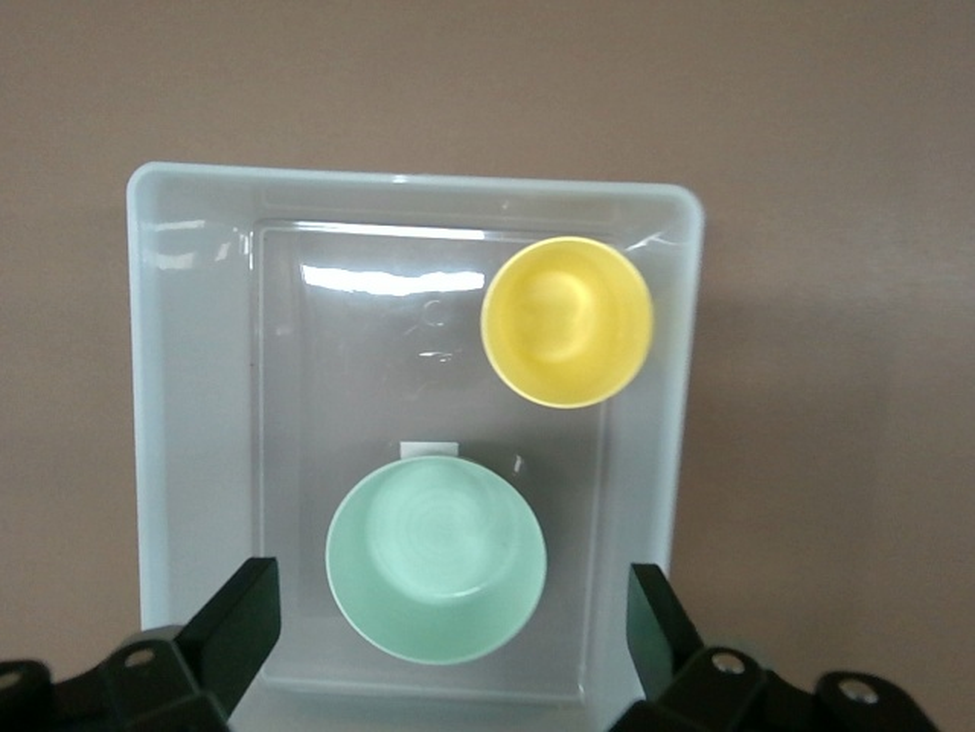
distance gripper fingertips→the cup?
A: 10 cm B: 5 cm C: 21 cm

C

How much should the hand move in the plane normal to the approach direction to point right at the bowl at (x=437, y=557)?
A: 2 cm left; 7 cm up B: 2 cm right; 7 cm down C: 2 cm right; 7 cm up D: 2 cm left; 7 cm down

D

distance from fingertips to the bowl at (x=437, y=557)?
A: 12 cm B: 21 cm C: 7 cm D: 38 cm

B

